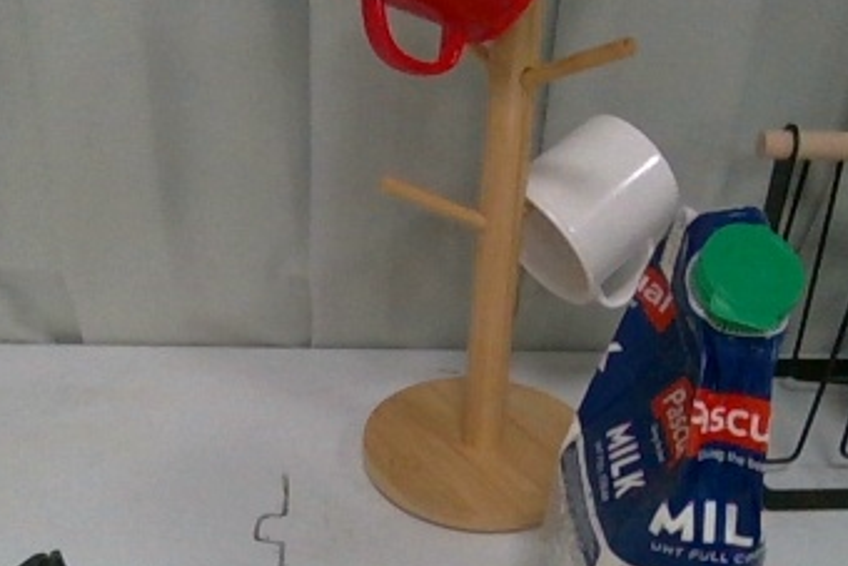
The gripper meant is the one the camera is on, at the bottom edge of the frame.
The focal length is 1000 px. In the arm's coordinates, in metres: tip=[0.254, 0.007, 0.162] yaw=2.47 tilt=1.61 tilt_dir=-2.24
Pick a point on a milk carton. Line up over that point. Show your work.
Milk carton: pixel (662, 502)
Spot straight below the gripper: below the image
Offset right in the image ≈ 0.084 m
Offset up in the image ≈ 0.163 m
Image right, in the arm's axes = (cos(yaw), sin(yaw)) = (cos(2.47), sin(2.47)) = (-0.783, 0.622)
Image up, in the arm's axes = (-sin(yaw), cos(yaw)) = (-0.622, -0.783)
Move = offset right × image right + offset up × image up = 0.084 × (-0.783, 0.622) + 0.163 × (-0.622, -0.783) = (-0.167, -0.075) m
New position = tip + move = (0.254, 0.007) + (-0.167, -0.075) = (0.087, -0.068) m
Distance to move = √((-0.167)² + (-0.075)²) = 0.183 m
Already lined up (within 0.02 m)? 0.183 ≥ 0.02, so no
